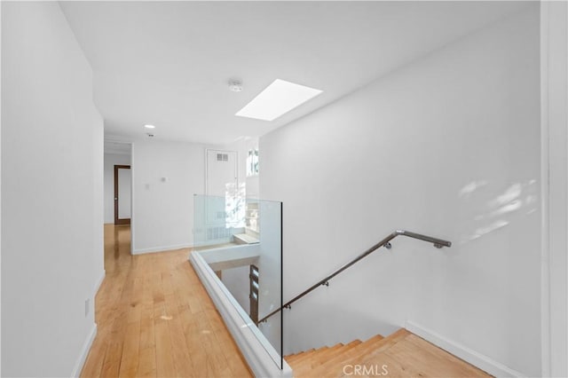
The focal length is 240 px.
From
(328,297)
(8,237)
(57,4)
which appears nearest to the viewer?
(8,237)

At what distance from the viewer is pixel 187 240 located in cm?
543

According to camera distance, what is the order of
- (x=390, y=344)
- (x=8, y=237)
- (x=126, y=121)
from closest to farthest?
(x=8, y=237)
(x=390, y=344)
(x=126, y=121)

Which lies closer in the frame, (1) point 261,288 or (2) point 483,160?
(2) point 483,160

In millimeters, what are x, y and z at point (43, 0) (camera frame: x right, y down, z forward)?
(-1198, -941, 1184)

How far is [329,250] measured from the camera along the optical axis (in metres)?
2.96

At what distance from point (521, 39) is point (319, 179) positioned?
210 cm

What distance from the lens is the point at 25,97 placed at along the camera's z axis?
1019 millimetres

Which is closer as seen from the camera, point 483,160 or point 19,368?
point 19,368

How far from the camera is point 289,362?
230 cm

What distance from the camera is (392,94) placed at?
2.20m

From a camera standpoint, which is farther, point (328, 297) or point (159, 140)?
point (159, 140)

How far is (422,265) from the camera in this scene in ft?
6.30

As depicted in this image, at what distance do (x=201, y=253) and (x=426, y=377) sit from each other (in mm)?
3280

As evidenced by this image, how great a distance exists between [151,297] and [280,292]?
6.59ft

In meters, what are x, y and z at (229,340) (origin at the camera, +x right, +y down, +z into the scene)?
(-0.48, 1.33, 2.08)

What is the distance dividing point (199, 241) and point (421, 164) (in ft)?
11.6

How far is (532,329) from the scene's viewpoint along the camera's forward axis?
138cm

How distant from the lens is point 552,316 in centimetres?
89

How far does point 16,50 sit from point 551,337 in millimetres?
2370

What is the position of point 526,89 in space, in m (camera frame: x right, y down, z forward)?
(1.45, -0.60, 1.41)

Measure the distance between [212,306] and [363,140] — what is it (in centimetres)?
247

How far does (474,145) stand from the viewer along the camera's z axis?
64.6 inches
